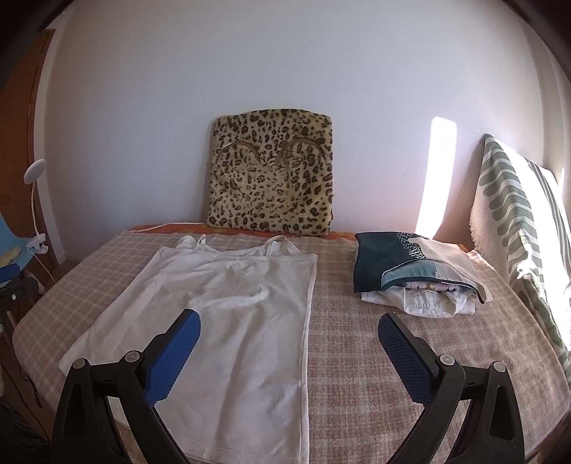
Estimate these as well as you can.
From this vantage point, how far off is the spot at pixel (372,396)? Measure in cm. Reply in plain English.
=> Maybe 19.0 cm.
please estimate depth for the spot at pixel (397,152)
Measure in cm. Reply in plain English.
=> Estimated at 57.7 cm.
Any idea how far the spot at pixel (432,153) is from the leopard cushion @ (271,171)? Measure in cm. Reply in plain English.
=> roughly 52.8 cm
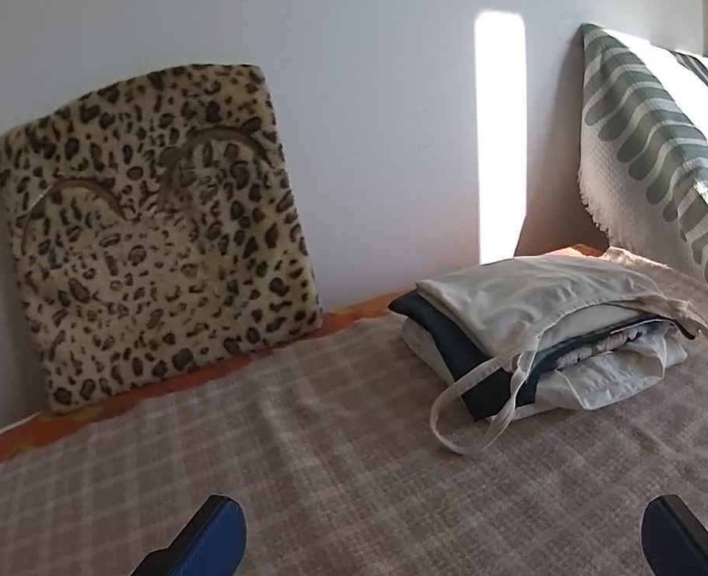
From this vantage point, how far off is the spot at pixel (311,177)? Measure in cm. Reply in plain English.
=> Maybe 65.4 cm.
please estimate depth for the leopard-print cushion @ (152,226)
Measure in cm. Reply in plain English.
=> Estimated at 52.5 cm.
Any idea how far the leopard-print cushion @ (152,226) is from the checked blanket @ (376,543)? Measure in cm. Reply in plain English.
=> roughly 42.8 cm
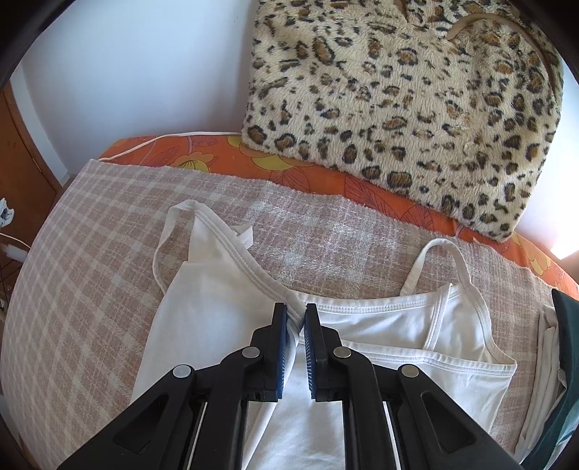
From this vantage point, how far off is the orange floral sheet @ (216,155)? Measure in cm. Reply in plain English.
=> Maybe 24.7 cm.
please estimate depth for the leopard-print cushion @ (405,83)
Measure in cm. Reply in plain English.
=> Estimated at 14.7 cm.
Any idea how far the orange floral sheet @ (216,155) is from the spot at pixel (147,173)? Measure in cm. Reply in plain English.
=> roughly 9.9 cm
